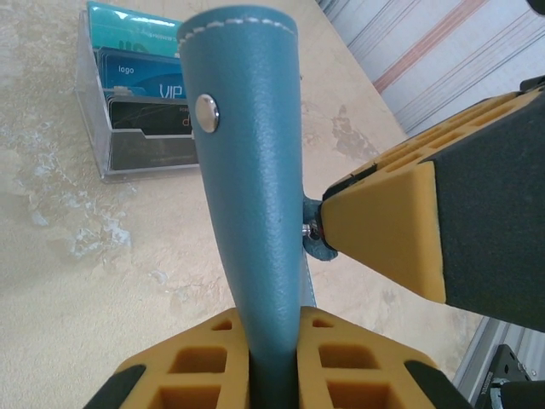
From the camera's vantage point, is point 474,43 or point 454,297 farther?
point 474,43

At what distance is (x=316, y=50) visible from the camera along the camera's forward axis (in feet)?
1.941

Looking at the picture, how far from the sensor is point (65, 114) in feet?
0.900

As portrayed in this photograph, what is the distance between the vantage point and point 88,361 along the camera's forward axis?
8.19 inches

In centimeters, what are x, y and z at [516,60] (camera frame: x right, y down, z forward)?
(42.3, -24.2, 56.2)

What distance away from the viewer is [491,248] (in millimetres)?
65

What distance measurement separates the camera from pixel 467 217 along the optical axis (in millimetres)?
67

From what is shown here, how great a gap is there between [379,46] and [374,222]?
739 mm

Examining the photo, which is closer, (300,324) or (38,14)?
(300,324)

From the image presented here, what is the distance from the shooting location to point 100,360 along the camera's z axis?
0.212 m

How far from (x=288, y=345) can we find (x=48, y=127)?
281mm

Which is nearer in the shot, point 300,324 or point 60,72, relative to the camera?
point 300,324

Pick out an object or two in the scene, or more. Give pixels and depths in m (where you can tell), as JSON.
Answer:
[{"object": "dark card", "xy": [149, 115], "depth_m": 0.266}, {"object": "blue card", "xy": [146, 78], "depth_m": 0.274}, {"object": "clear plastic tray", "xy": [92, 128]}, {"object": "teal card", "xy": [137, 29], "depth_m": 0.274}]

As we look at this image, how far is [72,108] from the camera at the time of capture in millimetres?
280

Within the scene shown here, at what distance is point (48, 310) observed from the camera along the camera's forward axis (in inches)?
8.22

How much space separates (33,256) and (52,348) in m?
0.061

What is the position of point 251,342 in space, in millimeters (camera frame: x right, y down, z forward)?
(-3, 27, 64)

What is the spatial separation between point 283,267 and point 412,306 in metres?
0.414
